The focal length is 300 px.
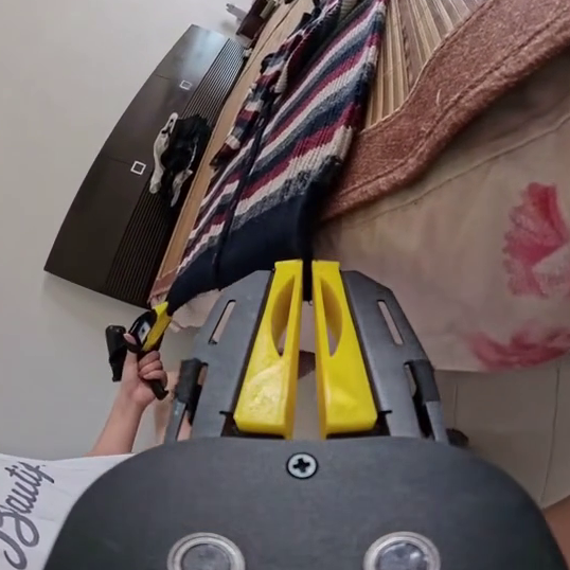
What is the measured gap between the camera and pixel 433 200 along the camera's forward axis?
0.759ft

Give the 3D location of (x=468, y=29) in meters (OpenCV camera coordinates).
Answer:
(0.137, -0.184, 0.142)

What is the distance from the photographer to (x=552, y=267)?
0.169 metres

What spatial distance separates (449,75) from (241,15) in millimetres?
3745

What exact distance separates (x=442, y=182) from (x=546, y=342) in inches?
7.70

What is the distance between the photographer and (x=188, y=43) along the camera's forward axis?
2.273 meters

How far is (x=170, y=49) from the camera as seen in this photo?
2.214m

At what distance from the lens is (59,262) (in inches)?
69.14

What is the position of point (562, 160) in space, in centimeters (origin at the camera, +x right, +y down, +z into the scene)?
(18.1, -7.2, 13.1)

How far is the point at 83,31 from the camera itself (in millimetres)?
1768

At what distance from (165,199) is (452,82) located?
213.1 cm

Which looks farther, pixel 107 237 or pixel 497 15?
pixel 107 237

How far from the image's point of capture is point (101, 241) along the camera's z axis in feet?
6.201

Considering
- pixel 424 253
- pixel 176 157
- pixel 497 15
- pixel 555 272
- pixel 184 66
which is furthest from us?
pixel 184 66

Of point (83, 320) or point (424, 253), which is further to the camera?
point (83, 320)

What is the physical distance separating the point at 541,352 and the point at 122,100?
2.916m

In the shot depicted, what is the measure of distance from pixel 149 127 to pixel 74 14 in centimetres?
164.5

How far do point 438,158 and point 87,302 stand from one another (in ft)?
7.544

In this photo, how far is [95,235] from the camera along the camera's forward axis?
6.153 feet

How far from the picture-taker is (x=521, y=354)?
0.263 m

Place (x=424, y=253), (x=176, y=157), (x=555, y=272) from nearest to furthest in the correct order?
(x=555, y=272) < (x=424, y=253) < (x=176, y=157)

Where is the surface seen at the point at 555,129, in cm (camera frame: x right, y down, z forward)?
(17.8, -9.3, 12.7)

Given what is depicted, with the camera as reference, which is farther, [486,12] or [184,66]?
[184,66]
